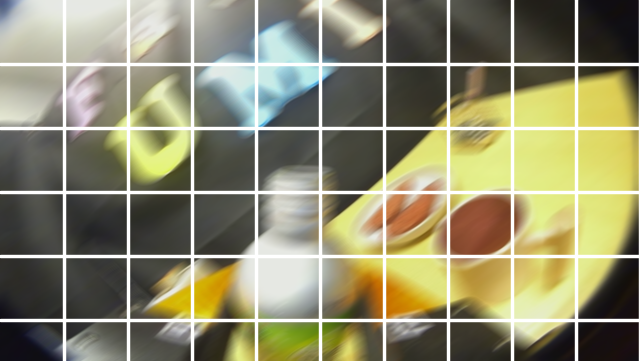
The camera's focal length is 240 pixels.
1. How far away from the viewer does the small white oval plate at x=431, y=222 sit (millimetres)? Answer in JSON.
{"estimate_mm": 342}
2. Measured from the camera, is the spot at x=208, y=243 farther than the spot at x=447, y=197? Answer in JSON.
{"estimate": true}
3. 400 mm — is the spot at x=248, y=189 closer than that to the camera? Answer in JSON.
{"estimate": false}
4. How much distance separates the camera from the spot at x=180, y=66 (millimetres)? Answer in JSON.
{"estimate_mm": 594}
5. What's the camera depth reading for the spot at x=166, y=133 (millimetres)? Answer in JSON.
{"estimate_mm": 611}
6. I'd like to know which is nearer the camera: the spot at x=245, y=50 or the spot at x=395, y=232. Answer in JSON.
{"estimate": "spot at x=395, y=232"}
